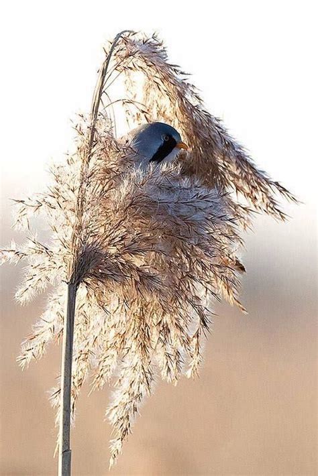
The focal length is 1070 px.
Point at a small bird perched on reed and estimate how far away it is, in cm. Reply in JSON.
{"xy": [155, 143], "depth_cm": 56.1}
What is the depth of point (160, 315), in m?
0.55
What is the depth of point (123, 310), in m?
0.56
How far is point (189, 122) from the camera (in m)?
0.58
